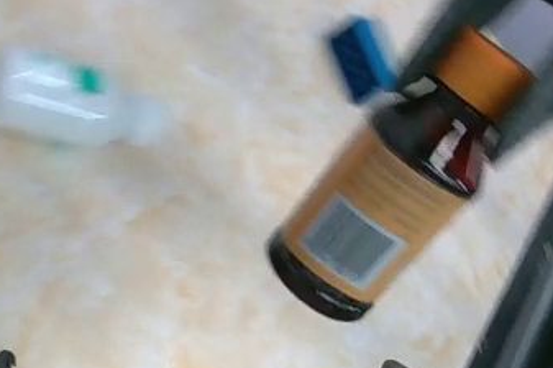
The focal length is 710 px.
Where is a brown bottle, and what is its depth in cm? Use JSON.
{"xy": [402, 176], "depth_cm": 22.2}
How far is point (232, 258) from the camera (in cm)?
46.7
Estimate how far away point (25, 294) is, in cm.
38.3
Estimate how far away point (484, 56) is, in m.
0.206
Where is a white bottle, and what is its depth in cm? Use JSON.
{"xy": [59, 102], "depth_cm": 38.3}
